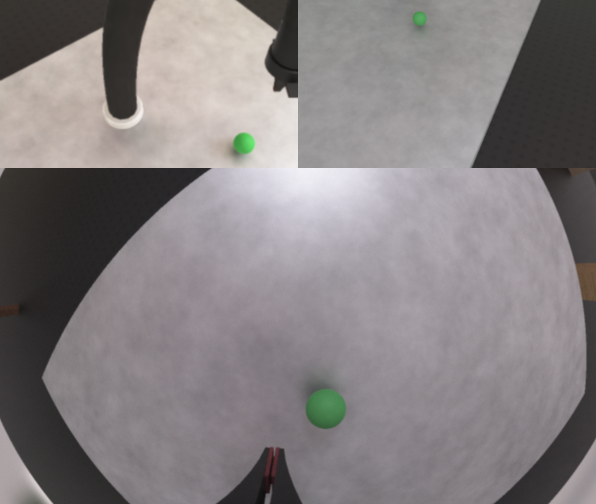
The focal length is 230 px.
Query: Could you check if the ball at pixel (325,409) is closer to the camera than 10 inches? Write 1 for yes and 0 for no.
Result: 1
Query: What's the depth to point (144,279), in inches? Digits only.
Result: 9.3
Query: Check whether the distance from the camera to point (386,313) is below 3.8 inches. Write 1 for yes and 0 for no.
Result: 0
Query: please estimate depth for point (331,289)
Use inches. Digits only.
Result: 9.4
